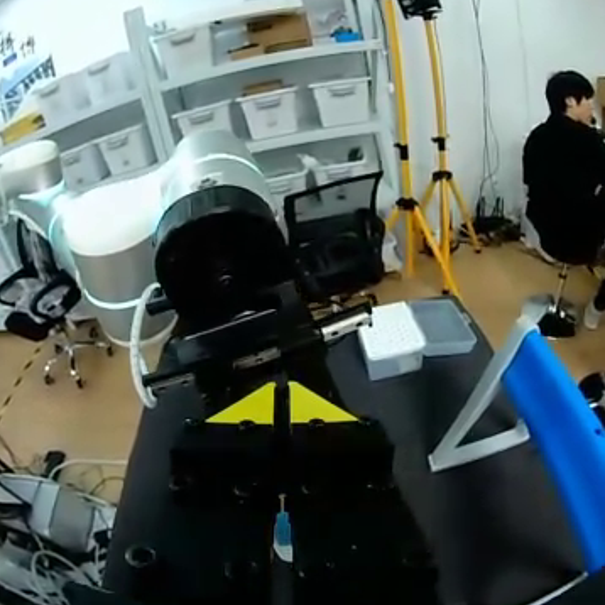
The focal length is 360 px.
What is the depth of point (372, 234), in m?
1.64
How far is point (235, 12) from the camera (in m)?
1.42
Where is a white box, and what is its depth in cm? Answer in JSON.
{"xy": [271, 115], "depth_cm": 162.9}
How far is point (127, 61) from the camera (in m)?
1.50
